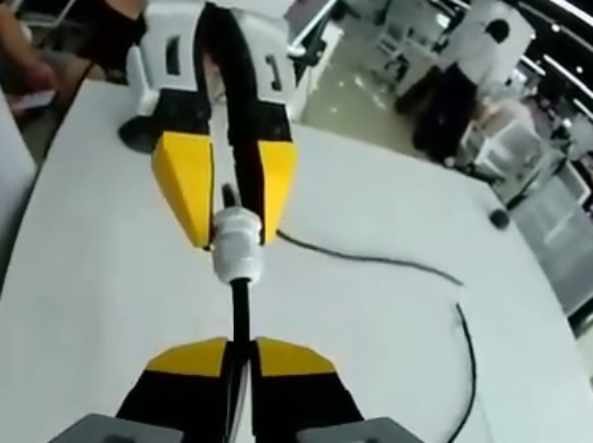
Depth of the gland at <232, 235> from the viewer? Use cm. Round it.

Looks like 13 cm.

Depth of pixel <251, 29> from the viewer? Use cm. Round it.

Looks like 16 cm.

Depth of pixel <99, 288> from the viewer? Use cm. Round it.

Looks like 27 cm.

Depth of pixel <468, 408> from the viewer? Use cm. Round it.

Looks like 38 cm.

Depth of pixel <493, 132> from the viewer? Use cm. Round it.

Looks like 233 cm.

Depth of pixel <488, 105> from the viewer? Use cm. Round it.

Looks like 248 cm.

